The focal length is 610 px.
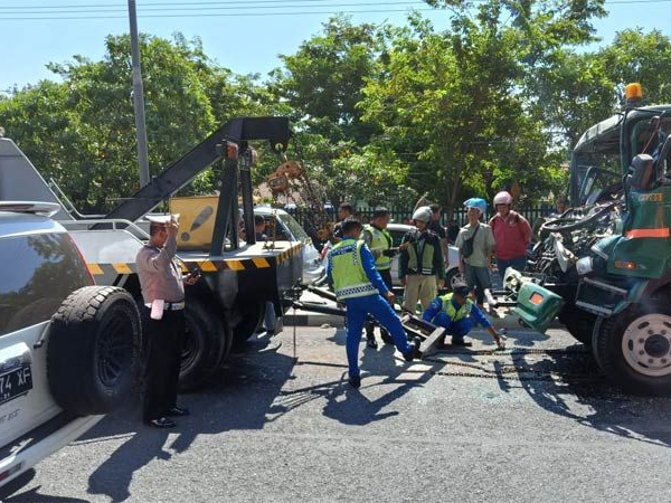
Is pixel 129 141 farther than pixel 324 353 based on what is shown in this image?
Yes

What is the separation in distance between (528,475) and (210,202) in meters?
4.27

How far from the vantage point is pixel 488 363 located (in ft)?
21.6

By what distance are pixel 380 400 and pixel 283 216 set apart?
6168mm

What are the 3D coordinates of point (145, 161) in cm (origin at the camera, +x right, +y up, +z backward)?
(-401, 190, -1305)

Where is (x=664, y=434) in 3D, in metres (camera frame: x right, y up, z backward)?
(2.48, -1.37, -4.59)

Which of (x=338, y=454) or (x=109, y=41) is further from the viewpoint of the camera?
(x=109, y=41)

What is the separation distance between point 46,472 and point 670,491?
13.0ft

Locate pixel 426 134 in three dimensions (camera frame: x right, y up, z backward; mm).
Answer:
(1933, 2477, -13000)

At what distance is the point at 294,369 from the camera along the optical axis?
6514 mm

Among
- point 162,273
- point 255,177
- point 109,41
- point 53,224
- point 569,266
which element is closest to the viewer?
point 53,224

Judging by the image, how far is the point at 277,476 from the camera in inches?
157

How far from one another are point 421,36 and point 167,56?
21.1 ft

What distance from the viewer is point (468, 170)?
1367cm

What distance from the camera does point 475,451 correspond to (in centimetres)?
432

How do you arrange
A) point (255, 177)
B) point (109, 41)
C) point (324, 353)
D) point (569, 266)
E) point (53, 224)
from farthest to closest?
point (255, 177), point (109, 41), point (324, 353), point (569, 266), point (53, 224)

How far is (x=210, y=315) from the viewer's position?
18.7 feet

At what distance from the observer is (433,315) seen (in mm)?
7361

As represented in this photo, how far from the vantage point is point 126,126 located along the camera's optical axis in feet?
50.8

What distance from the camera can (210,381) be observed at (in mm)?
6094

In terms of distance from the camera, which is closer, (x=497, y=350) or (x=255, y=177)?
(x=497, y=350)

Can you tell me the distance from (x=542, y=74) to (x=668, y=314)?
339 inches

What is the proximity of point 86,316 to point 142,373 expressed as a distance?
88.5 inches
